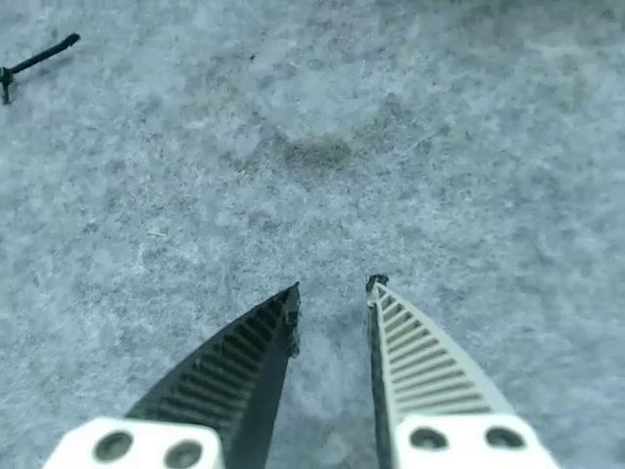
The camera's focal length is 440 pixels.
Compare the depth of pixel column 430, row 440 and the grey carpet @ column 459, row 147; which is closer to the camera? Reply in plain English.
Of pixel column 430, row 440 and the grey carpet @ column 459, row 147, the lower depth value goes to pixel column 430, row 440.

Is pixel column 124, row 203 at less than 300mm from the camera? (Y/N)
Y.

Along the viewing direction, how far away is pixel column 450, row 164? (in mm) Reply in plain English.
Judging by eye, pixel column 450, row 164 is 125mm from the camera.

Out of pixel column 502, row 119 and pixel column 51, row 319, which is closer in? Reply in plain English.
In this photo, of pixel column 502, row 119 and pixel column 51, row 319, the one closer to the camera is pixel column 502, row 119.

